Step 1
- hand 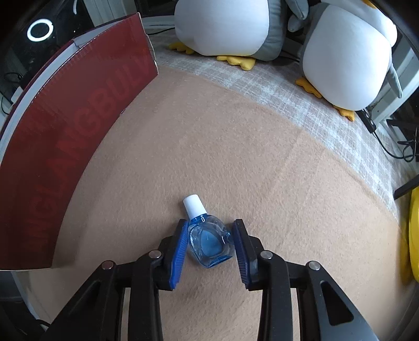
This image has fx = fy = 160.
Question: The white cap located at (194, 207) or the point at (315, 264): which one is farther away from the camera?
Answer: That would be the white cap located at (194, 207).

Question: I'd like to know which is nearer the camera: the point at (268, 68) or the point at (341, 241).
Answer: Closer: the point at (341, 241)

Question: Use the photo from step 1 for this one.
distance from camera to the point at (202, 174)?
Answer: 14 cm.

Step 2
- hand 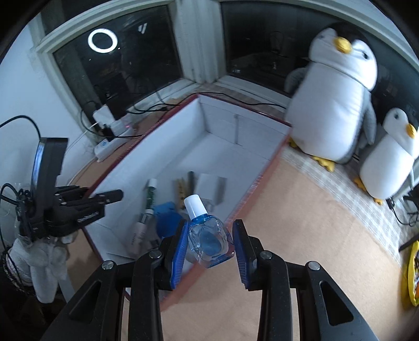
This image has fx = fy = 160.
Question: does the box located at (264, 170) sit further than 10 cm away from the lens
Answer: Yes.

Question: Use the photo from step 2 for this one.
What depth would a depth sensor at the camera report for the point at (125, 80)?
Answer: Estimated at 36 cm.

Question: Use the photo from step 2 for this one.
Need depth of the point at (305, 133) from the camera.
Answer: About 27 cm from the camera.

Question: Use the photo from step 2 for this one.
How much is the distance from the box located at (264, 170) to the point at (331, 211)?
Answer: The distance is about 19 cm.

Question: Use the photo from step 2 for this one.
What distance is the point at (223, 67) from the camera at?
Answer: It's 46 cm away.

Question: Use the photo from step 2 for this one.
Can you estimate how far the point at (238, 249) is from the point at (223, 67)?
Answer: roughly 58 cm

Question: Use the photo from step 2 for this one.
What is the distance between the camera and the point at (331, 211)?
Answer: Maybe 24 cm.

